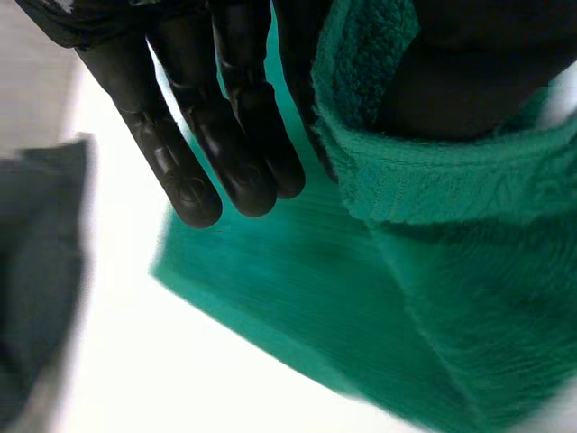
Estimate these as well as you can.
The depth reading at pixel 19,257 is 409 millimeters.
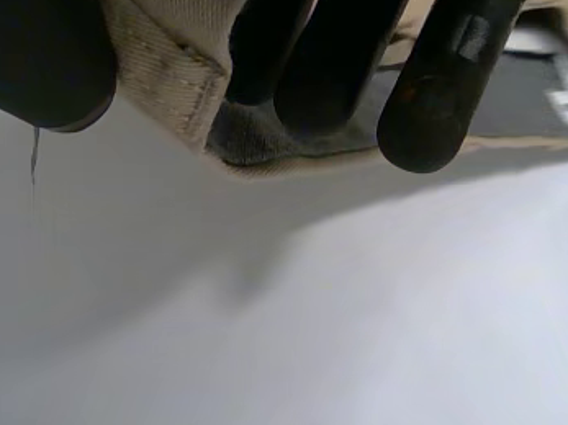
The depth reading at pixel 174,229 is 168 millimeters.
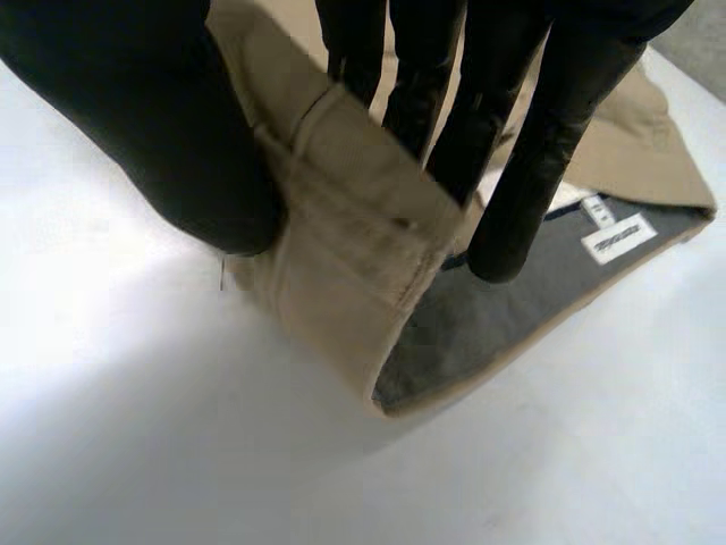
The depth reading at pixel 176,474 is 115 millimeters.
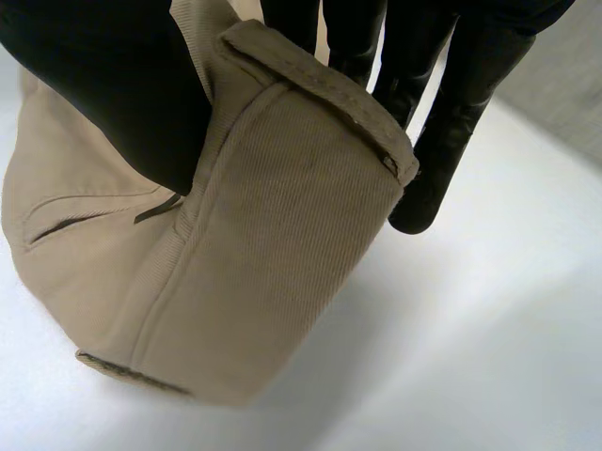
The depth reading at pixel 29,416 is 133 millimeters.
